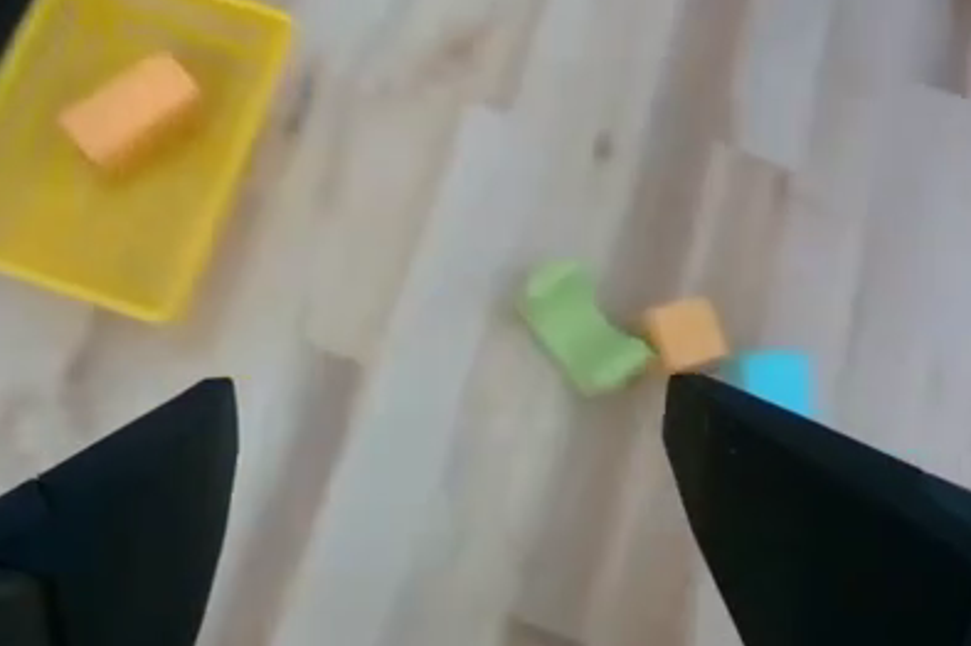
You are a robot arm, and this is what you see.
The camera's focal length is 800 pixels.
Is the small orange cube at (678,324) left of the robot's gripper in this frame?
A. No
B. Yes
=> A
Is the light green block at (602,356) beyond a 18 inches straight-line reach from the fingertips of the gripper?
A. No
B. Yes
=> A
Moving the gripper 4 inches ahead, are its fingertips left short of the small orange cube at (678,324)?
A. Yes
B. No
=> A
